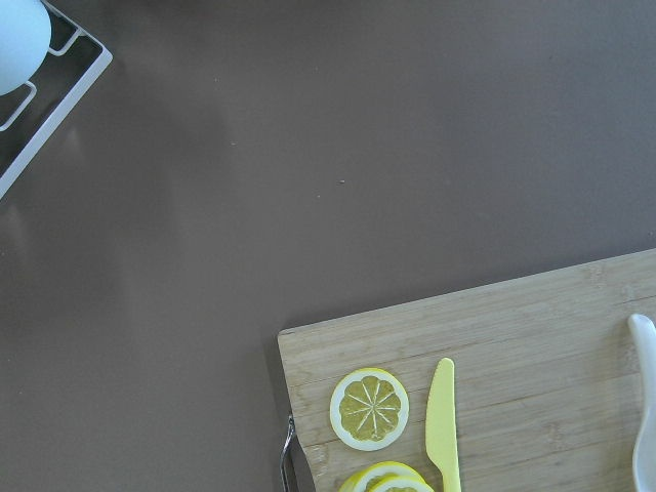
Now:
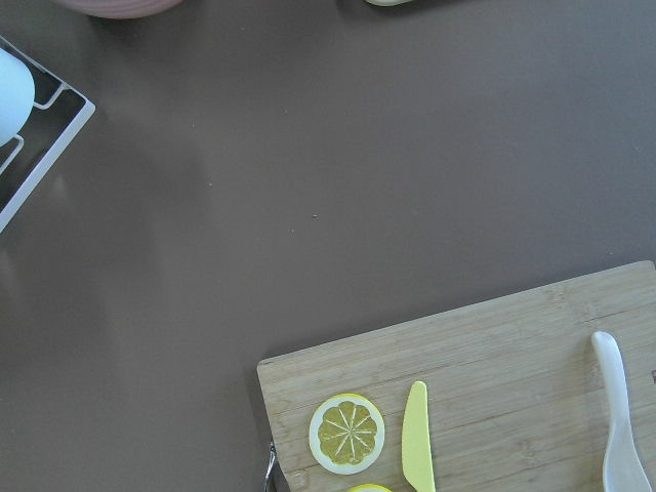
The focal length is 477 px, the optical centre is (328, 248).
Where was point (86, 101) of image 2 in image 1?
[103, 50]
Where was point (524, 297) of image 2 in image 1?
[560, 275]
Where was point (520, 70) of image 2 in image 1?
[566, 34]
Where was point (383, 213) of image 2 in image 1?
[415, 182]
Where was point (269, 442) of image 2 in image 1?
[287, 415]
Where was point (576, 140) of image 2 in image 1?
[622, 112]
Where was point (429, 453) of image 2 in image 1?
[454, 432]
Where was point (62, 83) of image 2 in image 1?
[77, 28]
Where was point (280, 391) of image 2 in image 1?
[301, 362]
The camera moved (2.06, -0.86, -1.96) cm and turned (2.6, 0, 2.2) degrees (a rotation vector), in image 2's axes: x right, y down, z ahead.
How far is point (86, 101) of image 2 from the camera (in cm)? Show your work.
Same point in image 1: (103, 50)
Lens distortion: small
Without the rotation = (103, 50) rotated by (-2.6, 0, -2.2) degrees = (100, 83)
Disparity in y = 83 - 101 = -18 px
Pixels from centre = 83 - 248 = -165 px
Depth = (focal length × move down - pixels from centre × move ahead) / disparity = (477 × (-0.86) - (-165) × (-1.96)) / (-18) = (-410.22 - 323.4) / (-18) = -733.62 / (-18) = 40.8 cm
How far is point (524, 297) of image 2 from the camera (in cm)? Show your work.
Same point in image 1: (560, 275)
Lens distortion: small
Without the rotation = (560, 275) rotated by (-2.6, 0, -2.2) degrees = (562, 288)
Disparity in x = 562 - 524 = 38 px
Pixels from centre = 562 - 328 = 234 px
Depth = (focal length × move right - pixels from centre × move ahead) / disparity = (477 × 2.06 - 234 × (-1.96)) / 38 = (982.62 - (-458.64)) / 38 = 1441.26 / 38 = 37.9 cm
